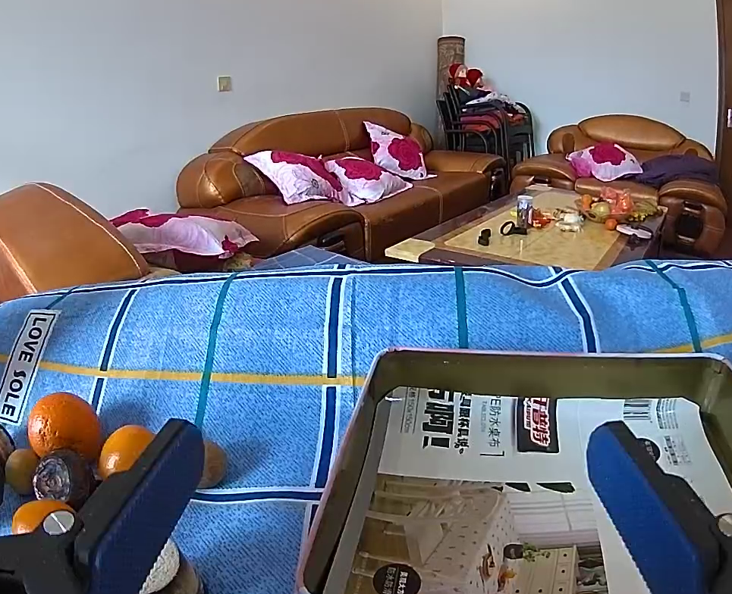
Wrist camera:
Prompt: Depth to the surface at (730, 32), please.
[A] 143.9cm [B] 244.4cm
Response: [B] 244.4cm

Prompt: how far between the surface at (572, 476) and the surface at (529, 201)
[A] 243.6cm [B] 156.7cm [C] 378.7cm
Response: [B] 156.7cm

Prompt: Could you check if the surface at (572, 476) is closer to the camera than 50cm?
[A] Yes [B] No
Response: [A] Yes

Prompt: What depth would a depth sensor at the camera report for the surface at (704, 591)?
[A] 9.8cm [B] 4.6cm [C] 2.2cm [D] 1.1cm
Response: [B] 4.6cm

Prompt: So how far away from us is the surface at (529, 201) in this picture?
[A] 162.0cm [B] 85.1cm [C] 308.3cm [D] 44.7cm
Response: [A] 162.0cm

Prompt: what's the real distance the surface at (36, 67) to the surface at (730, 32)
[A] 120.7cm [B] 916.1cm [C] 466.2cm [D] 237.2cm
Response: [C] 466.2cm

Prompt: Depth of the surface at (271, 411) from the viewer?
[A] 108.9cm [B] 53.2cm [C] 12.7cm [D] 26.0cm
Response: [D] 26.0cm

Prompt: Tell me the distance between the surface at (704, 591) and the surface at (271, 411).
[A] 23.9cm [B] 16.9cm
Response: [A] 23.9cm

